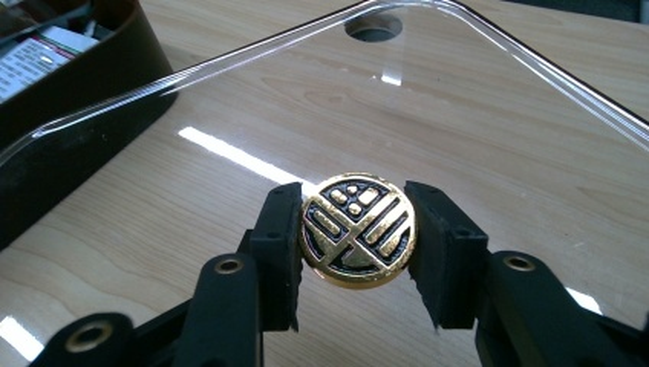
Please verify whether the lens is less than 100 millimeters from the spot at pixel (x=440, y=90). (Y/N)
N.

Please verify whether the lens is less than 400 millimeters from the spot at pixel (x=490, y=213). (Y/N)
Y.

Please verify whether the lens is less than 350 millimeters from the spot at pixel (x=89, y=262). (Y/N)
Y.

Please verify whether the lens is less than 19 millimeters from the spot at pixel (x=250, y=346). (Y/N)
N.

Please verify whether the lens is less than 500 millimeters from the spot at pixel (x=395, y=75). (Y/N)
Y.

